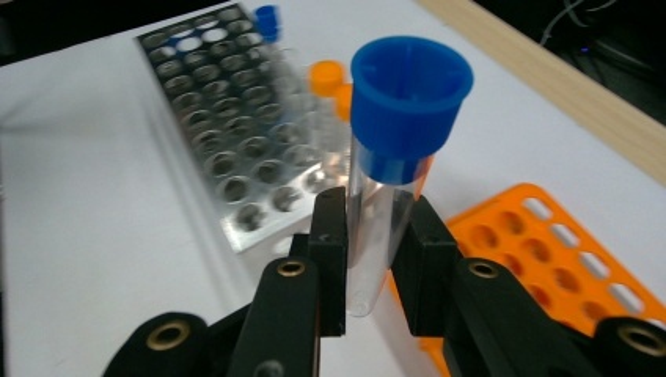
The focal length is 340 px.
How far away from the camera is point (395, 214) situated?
67 mm

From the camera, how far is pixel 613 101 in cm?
37.7

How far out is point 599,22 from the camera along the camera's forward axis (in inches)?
54.08

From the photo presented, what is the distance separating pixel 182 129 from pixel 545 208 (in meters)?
0.256

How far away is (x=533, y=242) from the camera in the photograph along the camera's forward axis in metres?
0.216

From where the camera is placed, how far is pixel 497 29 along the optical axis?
45.7 cm

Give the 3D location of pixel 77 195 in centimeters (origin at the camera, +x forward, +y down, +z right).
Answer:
(30.1, 0.6, -22.6)

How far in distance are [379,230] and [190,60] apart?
0.272m

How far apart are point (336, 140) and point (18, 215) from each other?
28.8 cm

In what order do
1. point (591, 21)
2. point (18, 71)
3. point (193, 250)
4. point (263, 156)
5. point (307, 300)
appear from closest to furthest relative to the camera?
point (307, 300) → point (263, 156) → point (193, 250) → point (18, 71) → point (591, 21)

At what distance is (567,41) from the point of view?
1.418 metres

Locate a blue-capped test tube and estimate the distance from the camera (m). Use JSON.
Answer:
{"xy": [393, 165], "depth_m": 0.055}

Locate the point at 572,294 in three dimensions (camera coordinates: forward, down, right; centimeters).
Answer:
(19.7, 6.2, 13.9)

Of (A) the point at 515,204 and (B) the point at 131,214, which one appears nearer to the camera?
(A) the point at 515,204

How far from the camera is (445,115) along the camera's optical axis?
47 mm

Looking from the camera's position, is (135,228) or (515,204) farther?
(135,228)

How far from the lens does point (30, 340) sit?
0.776ft

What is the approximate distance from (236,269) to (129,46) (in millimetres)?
332
